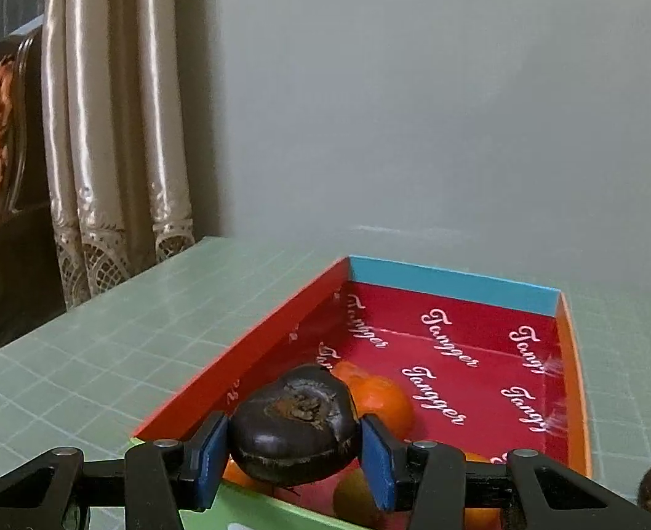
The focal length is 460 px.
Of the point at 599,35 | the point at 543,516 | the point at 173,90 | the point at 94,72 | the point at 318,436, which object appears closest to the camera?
the point at 543,516

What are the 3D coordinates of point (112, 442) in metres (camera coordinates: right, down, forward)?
(-0.119, 0.098, 0.225)

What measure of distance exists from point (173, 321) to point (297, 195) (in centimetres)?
30.2

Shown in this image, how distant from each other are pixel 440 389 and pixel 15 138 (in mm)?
731

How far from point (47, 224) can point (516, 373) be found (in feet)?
2.18

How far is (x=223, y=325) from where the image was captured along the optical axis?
0.37 meters

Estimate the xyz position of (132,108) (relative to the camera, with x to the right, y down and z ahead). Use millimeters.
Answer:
(-267, -228, 586)

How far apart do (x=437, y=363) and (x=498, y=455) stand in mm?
97

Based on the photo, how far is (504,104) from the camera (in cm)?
48.3

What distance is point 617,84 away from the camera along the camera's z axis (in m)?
0.42

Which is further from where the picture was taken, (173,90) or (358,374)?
(173,90)

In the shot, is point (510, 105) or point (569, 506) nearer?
point (569, 506)

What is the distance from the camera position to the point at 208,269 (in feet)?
1.64

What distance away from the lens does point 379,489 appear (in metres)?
0.10

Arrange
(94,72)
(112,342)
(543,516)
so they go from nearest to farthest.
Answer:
(543,516) → (112,342) → (94,72)

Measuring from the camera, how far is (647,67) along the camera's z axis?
39.5 centimetres

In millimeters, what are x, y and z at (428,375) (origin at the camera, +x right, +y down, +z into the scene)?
(69, 71, 292)

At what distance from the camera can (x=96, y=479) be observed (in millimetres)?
82

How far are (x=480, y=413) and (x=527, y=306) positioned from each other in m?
0.09

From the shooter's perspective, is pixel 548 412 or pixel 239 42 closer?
pixel 548 412

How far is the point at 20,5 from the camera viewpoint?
1.03 metres

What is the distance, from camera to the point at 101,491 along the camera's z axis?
8.2cm

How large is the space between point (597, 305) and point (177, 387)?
0.39m
